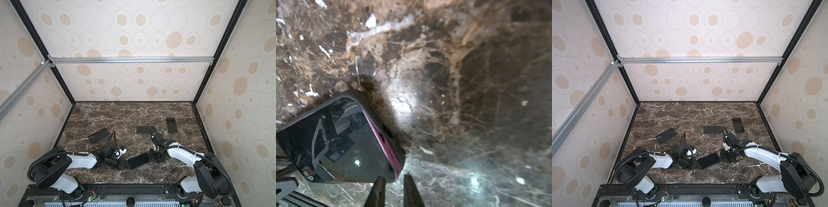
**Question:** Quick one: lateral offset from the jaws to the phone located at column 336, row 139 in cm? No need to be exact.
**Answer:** 5 to the left

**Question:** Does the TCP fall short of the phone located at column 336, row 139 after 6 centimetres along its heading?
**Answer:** No

